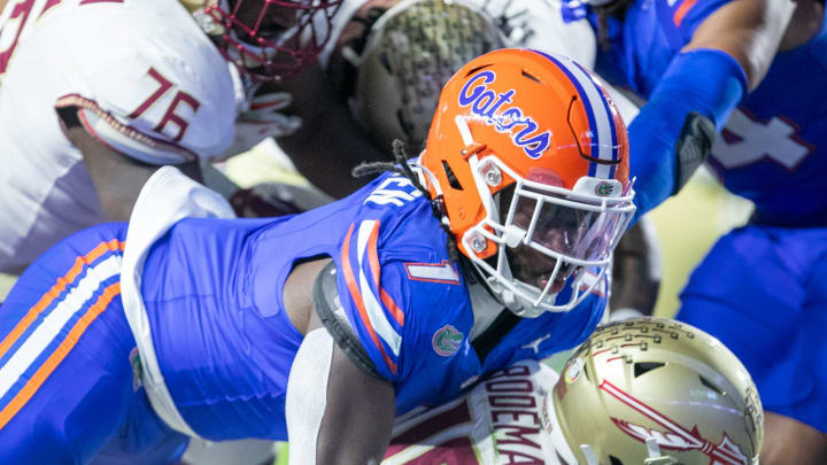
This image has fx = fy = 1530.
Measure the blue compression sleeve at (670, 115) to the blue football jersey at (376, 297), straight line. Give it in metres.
0.54 meters
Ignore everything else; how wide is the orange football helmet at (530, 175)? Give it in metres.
0.22 meters
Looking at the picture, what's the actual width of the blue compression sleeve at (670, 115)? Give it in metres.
0.10 meters
